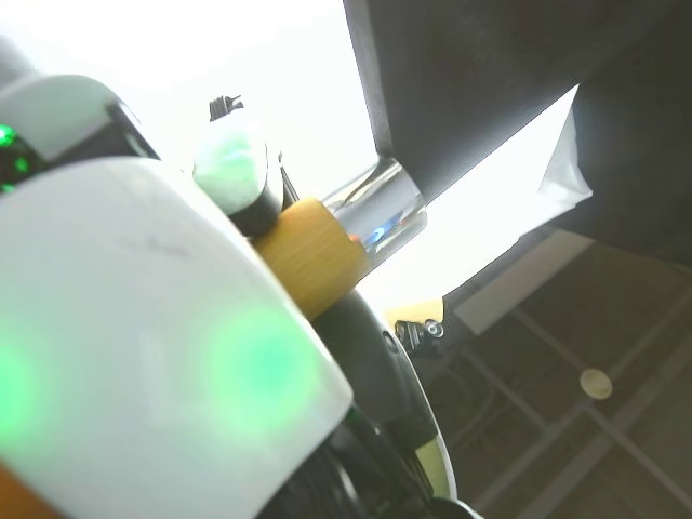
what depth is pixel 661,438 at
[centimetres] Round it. 183 cm
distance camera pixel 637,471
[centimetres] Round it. 178 cm
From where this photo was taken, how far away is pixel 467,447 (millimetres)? 1941 mm
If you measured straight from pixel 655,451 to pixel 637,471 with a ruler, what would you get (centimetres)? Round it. 15 cm
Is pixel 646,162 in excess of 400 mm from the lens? yep
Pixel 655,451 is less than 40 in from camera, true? nope
